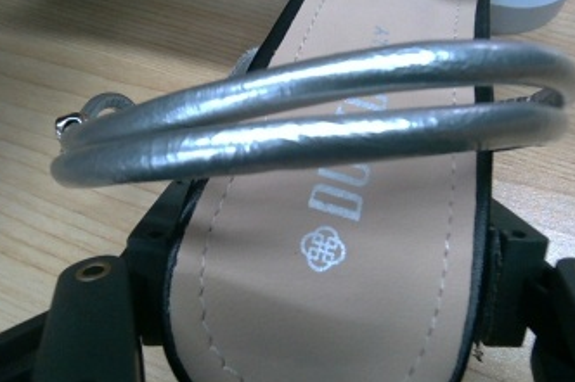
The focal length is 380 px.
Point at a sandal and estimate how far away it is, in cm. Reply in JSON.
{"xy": [335, 254], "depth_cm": 5.9}
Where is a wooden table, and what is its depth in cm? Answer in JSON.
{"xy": [14, 142], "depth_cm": 14.3}
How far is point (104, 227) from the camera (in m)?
0.126
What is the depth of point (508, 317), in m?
0.066
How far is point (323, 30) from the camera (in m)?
0.078
